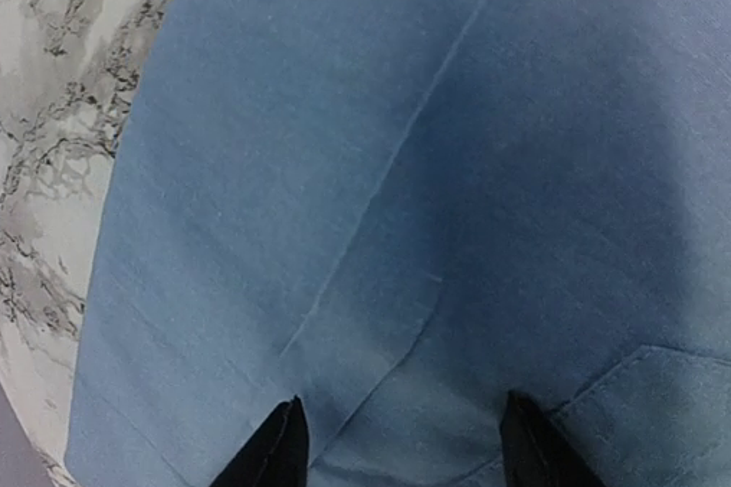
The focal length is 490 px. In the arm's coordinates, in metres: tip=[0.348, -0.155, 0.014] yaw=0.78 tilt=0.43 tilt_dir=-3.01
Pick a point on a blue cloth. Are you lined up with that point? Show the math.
Blue cloth: at (489, 123)
Where the gripper would land: (412, 414)
Gap right in the picture ≈ 0.014 m
Gap up in the picture ≈ 0.062 m
Picture right, in the arm's axes = (cos(yaw), sin(yaw)) = (cos(0.78), sin(0.78)) = (0.711, 0.703)
Picture up, in the arm's axes = (-sin(yaw), cos(yaw)) = (-0.703, 0.711)
Move = gap right × picture right + gap up × picture up = 0.014 × (0.711, 0.703) + 0.062 × (-0.703, 0.711) = (-0.034, 0.054) m
Target = tip + move = (0.348, -0.155) + (-0.034, 0.054) = (0.314, -0.101) m
Distance to move = √((-0.034)² + 0.054²) = 0.064 m
Lined up (within 0.02 m)? 0.064 ≥ 0.02, so no
